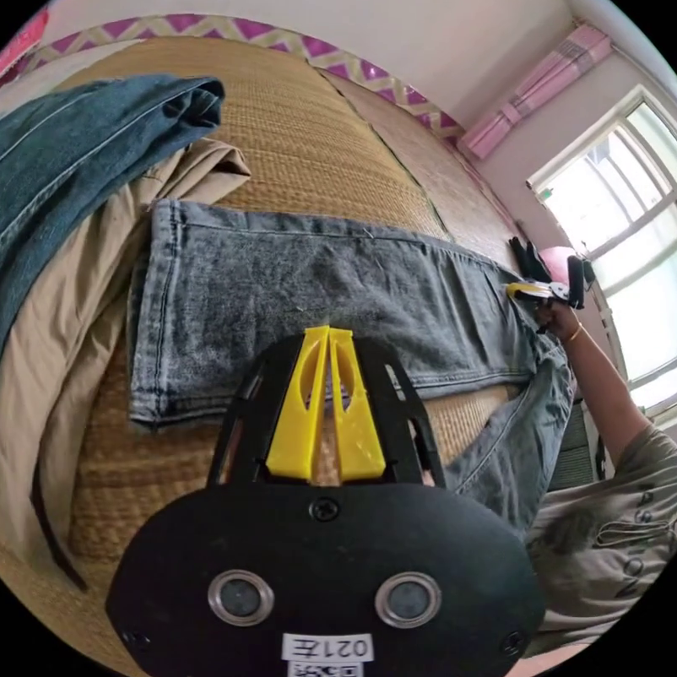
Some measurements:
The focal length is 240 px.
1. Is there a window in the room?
Yes
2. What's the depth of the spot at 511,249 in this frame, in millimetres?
roughly 1056mm
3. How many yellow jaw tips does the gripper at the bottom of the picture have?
Two
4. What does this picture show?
A person and a black gripper are handling a pair of grey jeans on a woven mat, with other clothes lying to the left.
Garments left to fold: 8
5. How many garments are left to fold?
8 garments
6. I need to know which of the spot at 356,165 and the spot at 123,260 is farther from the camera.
the spot at 356,165
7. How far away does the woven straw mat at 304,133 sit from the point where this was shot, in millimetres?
roughly 420mm
